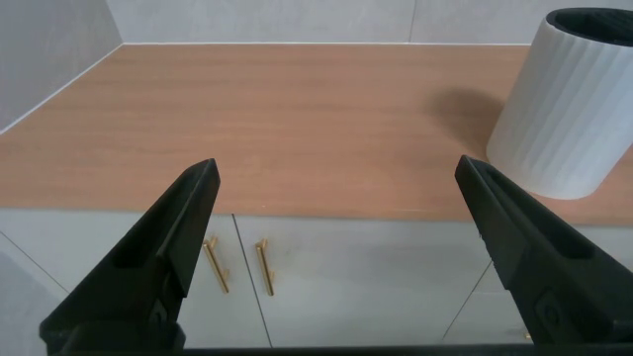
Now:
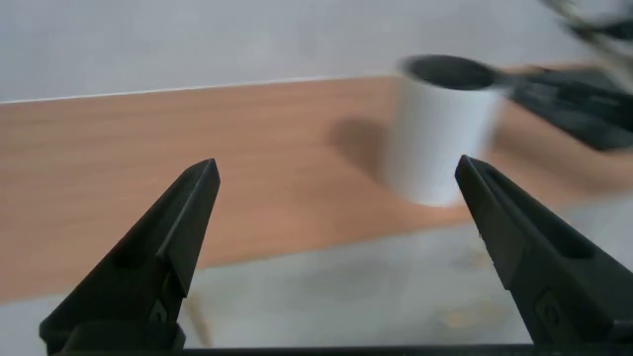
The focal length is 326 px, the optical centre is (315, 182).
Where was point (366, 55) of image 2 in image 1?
[487, 21]
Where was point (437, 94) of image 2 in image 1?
[593, 52]
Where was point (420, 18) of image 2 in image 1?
out of view
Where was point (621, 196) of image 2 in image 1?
out of view
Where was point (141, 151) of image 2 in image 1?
[236, 94]
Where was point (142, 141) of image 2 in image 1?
[239, 85]
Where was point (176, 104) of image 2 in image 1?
[275, 54]
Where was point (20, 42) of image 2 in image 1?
out of view
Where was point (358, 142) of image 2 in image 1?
[462, 114]
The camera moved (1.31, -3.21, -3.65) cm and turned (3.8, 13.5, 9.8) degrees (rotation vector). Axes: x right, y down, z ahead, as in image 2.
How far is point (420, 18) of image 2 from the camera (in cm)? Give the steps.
Match in image 1: out of view, so can't triangulate
Depth by eye ~ 97.1 cm
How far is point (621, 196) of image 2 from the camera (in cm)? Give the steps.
Match in image 1: out of view, so can't triangulate
Depth by eye ~ 59.7 cm
